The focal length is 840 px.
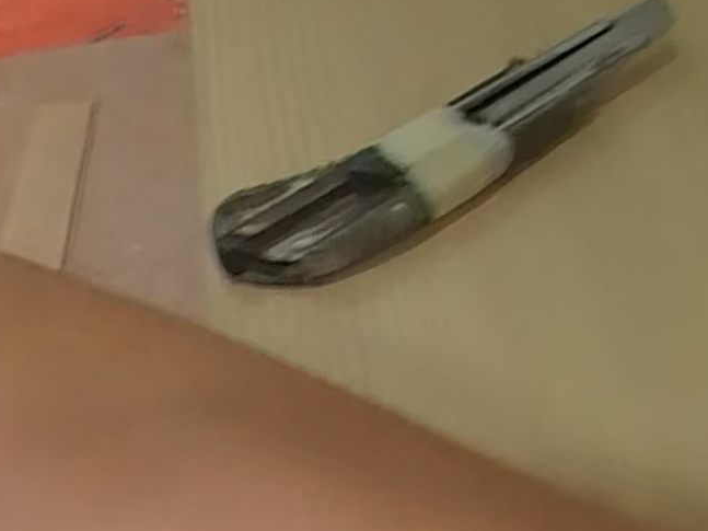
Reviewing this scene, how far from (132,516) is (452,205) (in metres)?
0.134

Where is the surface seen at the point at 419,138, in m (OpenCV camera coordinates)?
(0.019, -0.036, 0.240)

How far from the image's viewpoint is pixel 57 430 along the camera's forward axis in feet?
0.466

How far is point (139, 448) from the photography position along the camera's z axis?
0.141 m

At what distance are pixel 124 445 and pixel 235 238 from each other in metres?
0.097

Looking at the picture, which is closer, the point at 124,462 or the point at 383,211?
the point at 124,462

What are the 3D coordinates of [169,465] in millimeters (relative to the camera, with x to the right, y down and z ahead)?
(-31, 33, 140)

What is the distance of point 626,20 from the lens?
273 millimetres

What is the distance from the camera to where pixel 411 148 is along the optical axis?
23.9 cm

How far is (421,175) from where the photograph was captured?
23.4 cm

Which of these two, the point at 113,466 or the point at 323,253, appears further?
the point at 323,253

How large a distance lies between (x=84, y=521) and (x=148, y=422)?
0.062 feet

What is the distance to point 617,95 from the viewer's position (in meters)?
0.268

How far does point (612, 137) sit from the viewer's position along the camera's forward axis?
0.259 m

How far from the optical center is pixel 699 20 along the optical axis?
273 millimetres

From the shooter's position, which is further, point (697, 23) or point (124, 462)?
point (697, 23)

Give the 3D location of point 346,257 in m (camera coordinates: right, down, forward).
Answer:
(-0.002, -0.002, 0.229)

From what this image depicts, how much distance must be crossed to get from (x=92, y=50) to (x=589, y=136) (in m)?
1.946

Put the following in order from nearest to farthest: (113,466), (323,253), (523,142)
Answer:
(113,466), (323,253), (523,142)

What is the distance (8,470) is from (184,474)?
0.102 ft

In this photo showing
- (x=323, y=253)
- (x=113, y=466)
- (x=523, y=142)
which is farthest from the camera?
(x=523, y=142)

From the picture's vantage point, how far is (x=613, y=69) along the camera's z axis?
0.266 meters

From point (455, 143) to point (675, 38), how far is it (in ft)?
0.307
